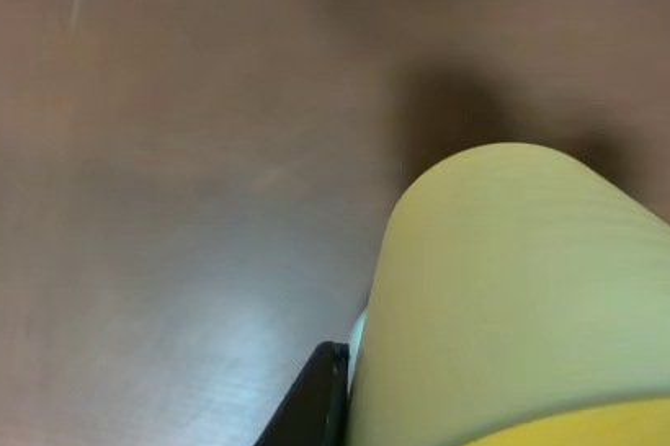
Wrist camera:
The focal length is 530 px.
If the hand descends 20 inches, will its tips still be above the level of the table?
no
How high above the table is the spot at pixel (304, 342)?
0.0 inches
